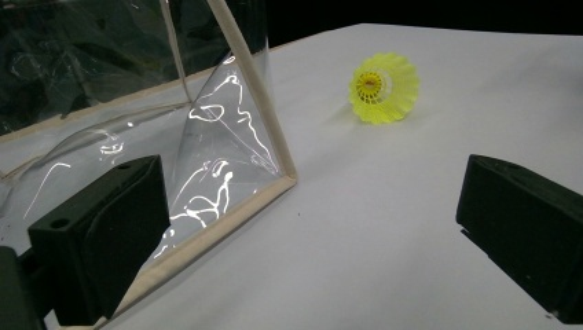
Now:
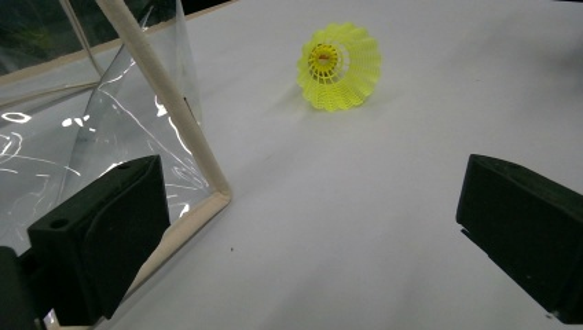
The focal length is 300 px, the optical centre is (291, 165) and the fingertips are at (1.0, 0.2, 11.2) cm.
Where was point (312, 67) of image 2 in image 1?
[360, 90]
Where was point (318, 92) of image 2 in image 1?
[365, 109]
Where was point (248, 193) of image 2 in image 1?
[308, 179]
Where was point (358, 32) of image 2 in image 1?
[399, 60]
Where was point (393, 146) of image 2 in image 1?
[429, 151]
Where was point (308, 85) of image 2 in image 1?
[357, 103]
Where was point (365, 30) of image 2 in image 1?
[405, 59]
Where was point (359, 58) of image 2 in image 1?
[400, 81]
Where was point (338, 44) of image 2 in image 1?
[382, 71]
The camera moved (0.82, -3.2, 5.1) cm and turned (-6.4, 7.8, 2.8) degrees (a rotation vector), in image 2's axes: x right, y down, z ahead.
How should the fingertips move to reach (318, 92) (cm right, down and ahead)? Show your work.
Same point in image 1: (365, 109)
Lens distortion: small, but there's too little parallax to triangulate reliably
Depth by eye ≈ 23.9 cm
Right of the camera = (x − centre x) × depth ÷ focal length = (318 − 291) × 23.9 ÷ 300 = 2.2 cm
Down from the camera = (y − centre y) × depth ÷ focal length = (92 − 165) × 23.9 ÷ 300 = -5.8 cm
From the fingertips = (right, down, depth) − fingertips = (2.2, -5.8, 23.9) − (1.0, 0.2, 11.2) = (1.2, -6.0, 12.7) cm
Is that point where the fingertips would close? no
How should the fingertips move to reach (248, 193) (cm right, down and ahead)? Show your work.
Same point in image 1: (308, 179)
Lens distortion: small
With the camera's turn undone = (308, 179) rotated by (6.4, -7.8, -2.8) degrees = (267, 146)
Shift in y = 146 − 193 = -47 px
Pixels from centre = 146 − 165 = -19 px
Depth = (focal length × move down − pixels from centre × move ahead) ÷ shift = (300 × (-3.2) − (-19) × 5.1) ÷ (-47) = (-960 − (-96.9)) ÷ (-47) = -863.1 ÷ (-47) = 18.4 cm
Right of the camera = (x − centre x) × depth ÷ focal length = (248 − 291) × 18.4 ÷ 300 = -2.6 cm
Down from the camera = (y − centre y) × depth ÷ focal length = (193 − 165) × 18.4 ÷ 300 = 1.7 cm
From the fingertips = (right, down, depth) − fingertips = (-2.6, 1.7, 18.4) − (1.0, 0.2, 11.2) = (-3.6, 1.5, 7.2) cm
Is that point where the fingertips would close? no
